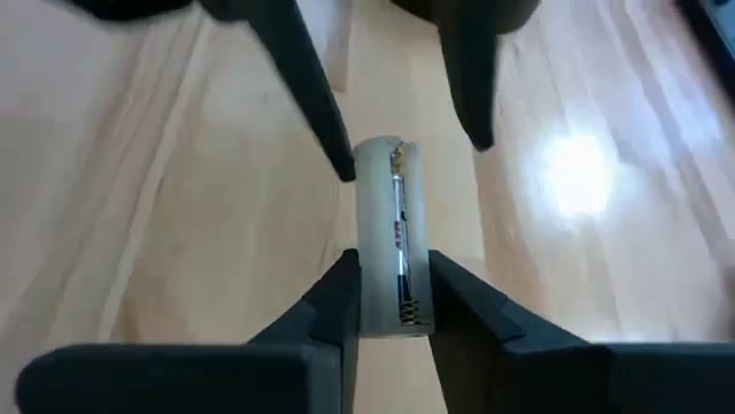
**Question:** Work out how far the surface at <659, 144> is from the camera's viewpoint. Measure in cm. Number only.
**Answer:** 33.1

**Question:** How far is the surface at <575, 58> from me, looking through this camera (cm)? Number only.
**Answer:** 35.4

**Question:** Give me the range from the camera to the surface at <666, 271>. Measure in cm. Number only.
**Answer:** 26.4

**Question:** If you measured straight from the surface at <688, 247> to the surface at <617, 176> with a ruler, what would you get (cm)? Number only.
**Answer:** 7.3

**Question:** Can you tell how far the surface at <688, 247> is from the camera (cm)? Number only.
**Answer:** 28.2

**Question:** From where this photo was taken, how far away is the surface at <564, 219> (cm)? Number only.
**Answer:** 25.8

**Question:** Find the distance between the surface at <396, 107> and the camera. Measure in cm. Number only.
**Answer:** 25.9

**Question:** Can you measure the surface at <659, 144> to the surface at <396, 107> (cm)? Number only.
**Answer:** 25.3

